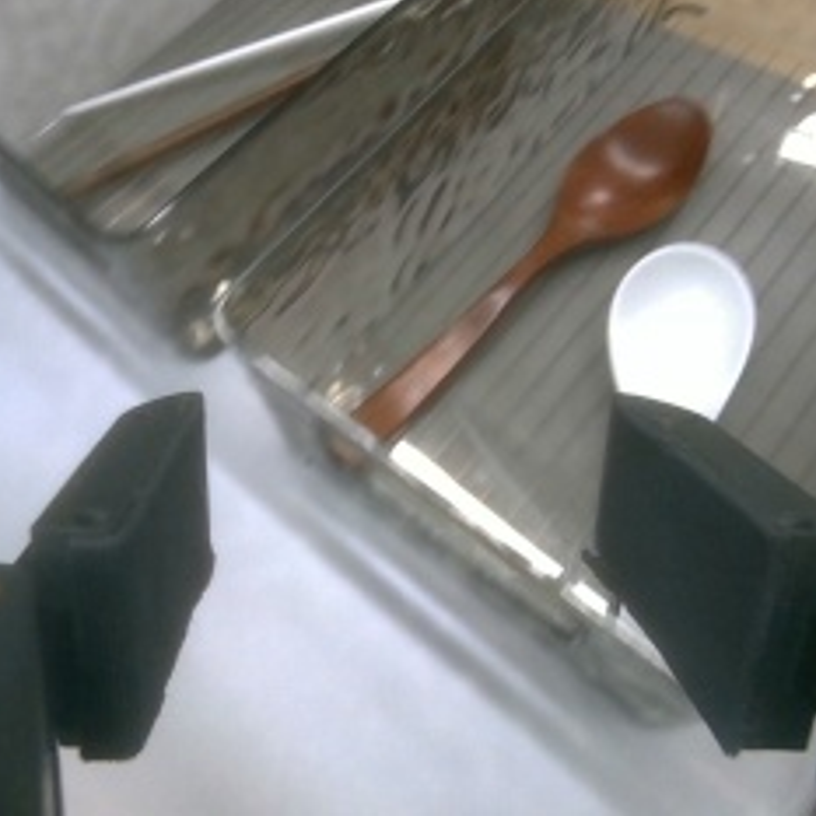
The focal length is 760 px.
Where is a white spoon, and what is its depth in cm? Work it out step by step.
Location: (684, 327)
Edges: (611, 302), (752, 345)
Size in the image = sqrt((752 - 611)^2 + (345 - 302)^2) = 147 px
True size: about 4.4 cm
Depth = focal length * true size / size in the image = 760 * 4.4 / 147 = 22.7 cm
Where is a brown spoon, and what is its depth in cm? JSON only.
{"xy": [548, 239], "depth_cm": 26.6}
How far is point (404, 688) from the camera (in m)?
0.224
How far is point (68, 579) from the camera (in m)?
0.067
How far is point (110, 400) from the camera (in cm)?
28.4
